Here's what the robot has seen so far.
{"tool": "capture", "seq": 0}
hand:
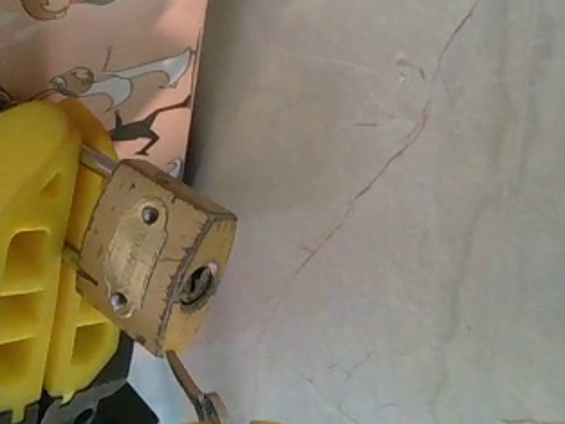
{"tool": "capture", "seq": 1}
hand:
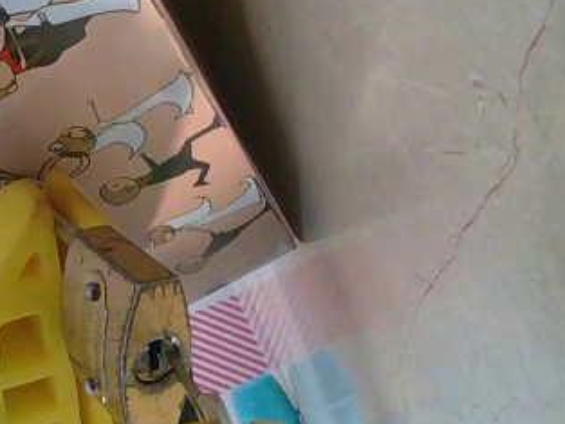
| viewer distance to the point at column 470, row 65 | 10.1cm. |
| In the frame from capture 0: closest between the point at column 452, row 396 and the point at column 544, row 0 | The point at column 544, row 0. |
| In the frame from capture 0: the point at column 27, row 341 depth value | 14.8cm. |
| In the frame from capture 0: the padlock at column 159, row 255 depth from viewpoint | 12.8cm. |
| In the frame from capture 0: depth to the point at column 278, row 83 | 16.7cm. |
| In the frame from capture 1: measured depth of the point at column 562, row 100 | 8.5cm. |
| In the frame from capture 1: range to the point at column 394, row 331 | 19.6cm. |
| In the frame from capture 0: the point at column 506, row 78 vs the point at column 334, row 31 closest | The point at column 506, row 78. |
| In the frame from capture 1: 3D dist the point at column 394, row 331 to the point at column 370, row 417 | 9.6cm. |
